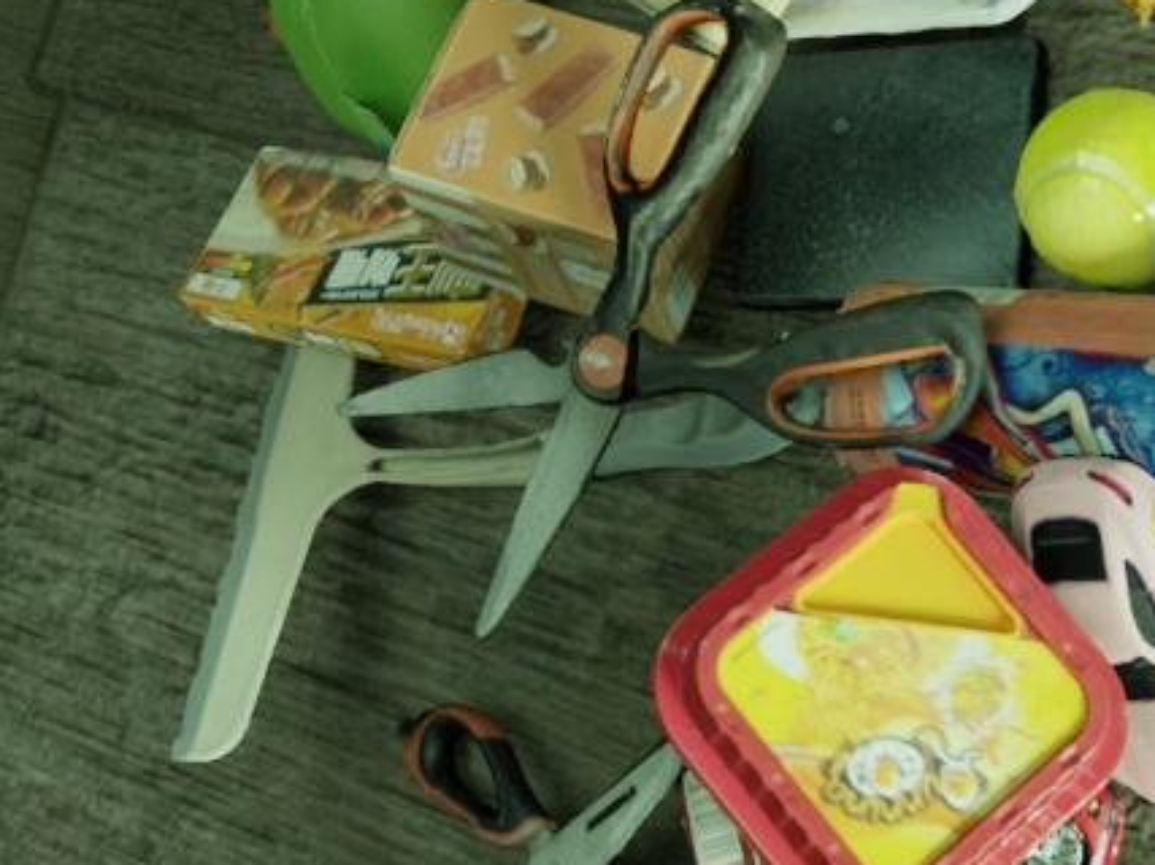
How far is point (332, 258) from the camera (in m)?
0.96
